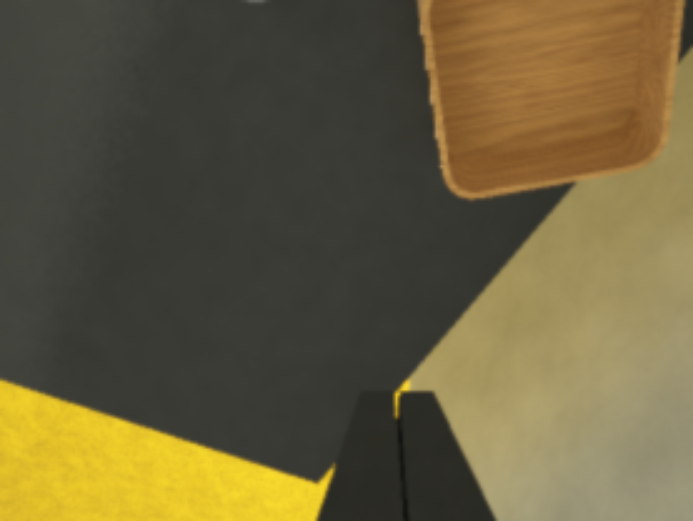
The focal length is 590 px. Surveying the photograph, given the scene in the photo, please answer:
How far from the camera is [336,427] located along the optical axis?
0.57 meters

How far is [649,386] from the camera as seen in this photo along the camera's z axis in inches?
17.37

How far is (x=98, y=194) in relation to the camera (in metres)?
0.43

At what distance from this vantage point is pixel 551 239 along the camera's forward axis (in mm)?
658

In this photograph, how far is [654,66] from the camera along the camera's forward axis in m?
0.34

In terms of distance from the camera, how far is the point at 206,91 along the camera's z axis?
38.6 cm

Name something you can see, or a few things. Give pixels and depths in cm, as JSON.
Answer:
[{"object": "tray", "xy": [554, 51], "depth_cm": 35.9}]

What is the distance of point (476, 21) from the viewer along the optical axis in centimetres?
35.2

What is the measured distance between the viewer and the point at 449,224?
1.420 feet
